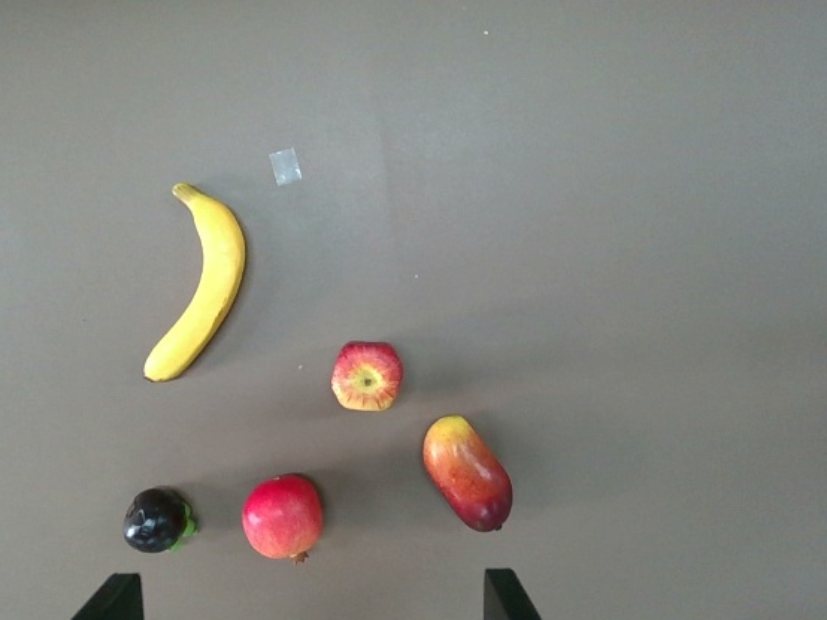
What is the two-direction offset between the gripper axis and the small red apple seen at <366, 375>? I need it in millimetres.
21 right, 22 up

how do i move the hand so it points straight at the curved yellow banana seen at <203, 286>, left/right and up/down
I need it in millimetres.
129 left, 102 up

How far ahead of the fingertips, along the gripper's axis, is the small red apple seen at <366, 375>? I need it in millimetres. Just the number.
355

